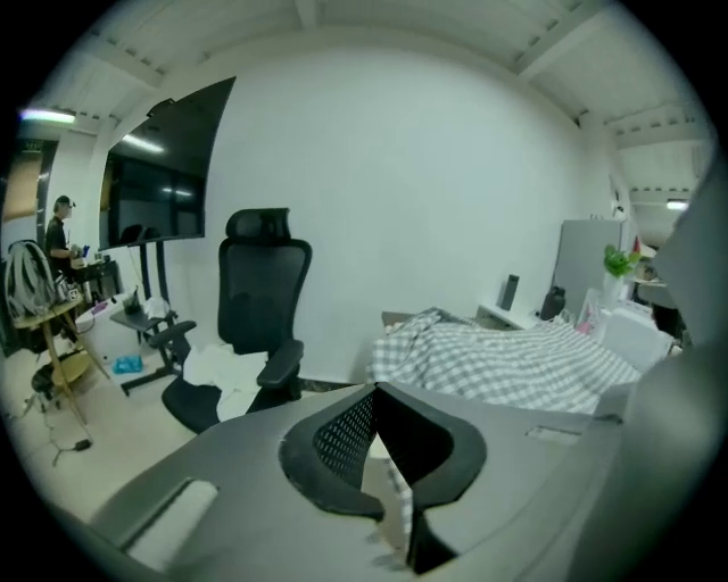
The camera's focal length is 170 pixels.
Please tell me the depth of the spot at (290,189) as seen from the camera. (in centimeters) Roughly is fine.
77 centimeters.
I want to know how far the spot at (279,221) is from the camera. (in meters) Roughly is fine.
Estimated at 0.67 meters.
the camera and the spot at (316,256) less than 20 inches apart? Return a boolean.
false
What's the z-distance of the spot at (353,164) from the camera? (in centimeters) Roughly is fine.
It's roughly 74 centimeters from the lens.
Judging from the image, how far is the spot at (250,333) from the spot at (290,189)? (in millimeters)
My estimate is 758 millimeters.
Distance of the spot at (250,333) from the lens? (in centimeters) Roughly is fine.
72 centimeters, roughly.
